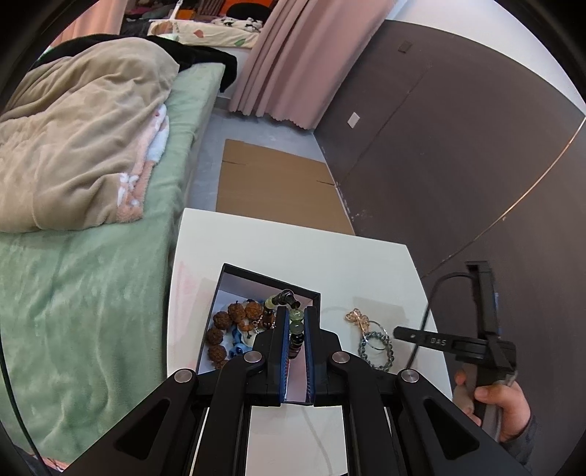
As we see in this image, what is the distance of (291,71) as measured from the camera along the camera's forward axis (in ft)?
3.693

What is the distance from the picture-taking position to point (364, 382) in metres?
0.064

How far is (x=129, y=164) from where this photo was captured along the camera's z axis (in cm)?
25.0

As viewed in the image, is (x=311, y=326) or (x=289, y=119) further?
(x=289, y=119)

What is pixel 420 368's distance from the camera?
29.8 cm

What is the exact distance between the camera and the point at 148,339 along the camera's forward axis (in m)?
0.188

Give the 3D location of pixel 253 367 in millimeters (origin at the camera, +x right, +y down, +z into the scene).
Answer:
(-15, 41, 73)

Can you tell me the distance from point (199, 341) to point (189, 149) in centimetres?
37.9

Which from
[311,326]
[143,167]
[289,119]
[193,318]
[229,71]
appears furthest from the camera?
[289,119]

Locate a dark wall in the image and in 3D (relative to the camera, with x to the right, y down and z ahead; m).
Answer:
[457,147], at (0.607, -0.401, 0.608)

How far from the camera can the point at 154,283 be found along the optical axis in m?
0.224

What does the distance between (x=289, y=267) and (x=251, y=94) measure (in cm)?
142.9

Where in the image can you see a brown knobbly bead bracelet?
(226,323)

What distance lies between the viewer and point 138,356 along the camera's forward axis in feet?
0.564

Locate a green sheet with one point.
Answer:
(84,293)

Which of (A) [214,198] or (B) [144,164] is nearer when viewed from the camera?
(B) [144,164]

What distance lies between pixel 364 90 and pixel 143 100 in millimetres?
1288

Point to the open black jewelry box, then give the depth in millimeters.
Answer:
(234, 272), 212 millimeters

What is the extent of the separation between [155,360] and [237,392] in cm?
18.5

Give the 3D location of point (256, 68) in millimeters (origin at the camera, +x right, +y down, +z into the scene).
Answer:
(-243, -1169, 1047)

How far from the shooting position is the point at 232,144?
3.813 ft
